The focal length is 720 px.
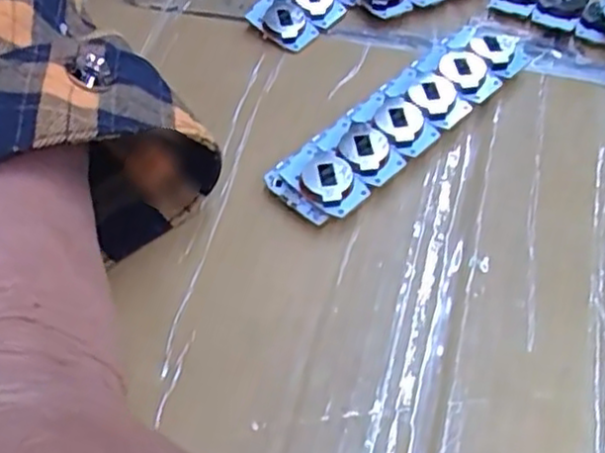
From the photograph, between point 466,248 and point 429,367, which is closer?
point 429,367

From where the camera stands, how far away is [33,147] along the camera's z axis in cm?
18.1

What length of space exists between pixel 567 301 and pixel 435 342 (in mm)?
43

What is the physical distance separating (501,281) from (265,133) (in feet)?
0.340

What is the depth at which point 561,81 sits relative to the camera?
0.284 metres

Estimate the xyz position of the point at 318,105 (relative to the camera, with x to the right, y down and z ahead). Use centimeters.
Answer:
(0.6, -4.8, 28.3)

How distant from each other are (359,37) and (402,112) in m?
0.061

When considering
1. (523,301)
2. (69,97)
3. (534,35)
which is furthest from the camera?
(534,35)

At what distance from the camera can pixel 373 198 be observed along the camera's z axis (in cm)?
24.9

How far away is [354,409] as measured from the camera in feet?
0.681

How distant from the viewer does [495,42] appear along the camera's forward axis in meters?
0.285

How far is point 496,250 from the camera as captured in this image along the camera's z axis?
0.236 meters

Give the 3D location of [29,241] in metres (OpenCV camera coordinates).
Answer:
(-0.066, 0.004, 0.170)

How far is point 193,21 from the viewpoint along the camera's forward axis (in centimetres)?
31.3

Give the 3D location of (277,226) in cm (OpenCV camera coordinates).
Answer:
(-0.9, 0.0, 24.7)

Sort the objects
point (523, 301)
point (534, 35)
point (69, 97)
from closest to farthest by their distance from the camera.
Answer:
point (69, 97)
point (523, 301)
point (534, 35)

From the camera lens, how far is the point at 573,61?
0.949 ft

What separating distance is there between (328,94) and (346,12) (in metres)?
0.046

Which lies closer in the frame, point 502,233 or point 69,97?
point 69,97

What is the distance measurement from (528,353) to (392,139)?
84mm

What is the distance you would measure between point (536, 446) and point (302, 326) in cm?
7.2

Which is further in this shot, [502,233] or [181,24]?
[181,24]

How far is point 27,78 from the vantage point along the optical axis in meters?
0.195
